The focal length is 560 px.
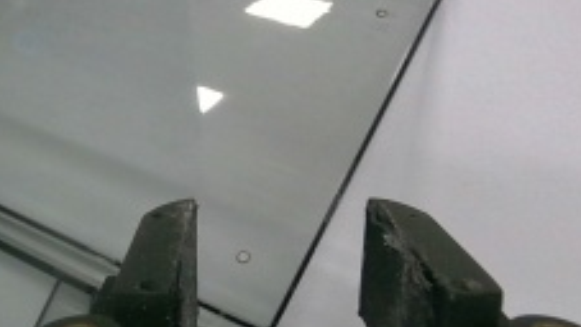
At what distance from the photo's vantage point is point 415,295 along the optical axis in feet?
0.261

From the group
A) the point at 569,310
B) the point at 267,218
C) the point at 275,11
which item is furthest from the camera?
the point at 275,11

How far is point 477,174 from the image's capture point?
0.159 metres

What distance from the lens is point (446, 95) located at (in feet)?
0.554

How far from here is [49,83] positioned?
0.641 ft

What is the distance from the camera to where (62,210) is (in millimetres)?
176

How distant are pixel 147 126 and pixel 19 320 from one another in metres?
0.074

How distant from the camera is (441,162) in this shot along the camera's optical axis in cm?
16.2

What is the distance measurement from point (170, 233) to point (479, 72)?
0.116 m

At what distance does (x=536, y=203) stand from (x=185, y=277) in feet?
0.354

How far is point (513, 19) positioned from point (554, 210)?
5.9 cm

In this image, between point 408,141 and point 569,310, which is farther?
point 408,141

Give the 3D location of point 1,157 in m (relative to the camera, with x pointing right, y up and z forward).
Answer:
(-0.102, 0.002, 0.188)

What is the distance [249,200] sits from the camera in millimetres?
167

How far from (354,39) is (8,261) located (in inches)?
5.19

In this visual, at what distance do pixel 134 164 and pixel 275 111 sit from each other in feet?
0.159

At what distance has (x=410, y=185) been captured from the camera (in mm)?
161

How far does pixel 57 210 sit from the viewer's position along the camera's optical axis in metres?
0.177

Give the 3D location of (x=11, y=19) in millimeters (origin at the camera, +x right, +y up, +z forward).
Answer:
(-107, 56, 210)

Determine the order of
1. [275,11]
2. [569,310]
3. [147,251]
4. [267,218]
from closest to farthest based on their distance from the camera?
[147,251]
[569,310]
[267,218]
[275,11]

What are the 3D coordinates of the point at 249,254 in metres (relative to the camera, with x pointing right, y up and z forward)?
(-0.012, -0.027, 0.161)

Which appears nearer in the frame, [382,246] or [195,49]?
[382,246]

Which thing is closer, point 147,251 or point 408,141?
point 147,251
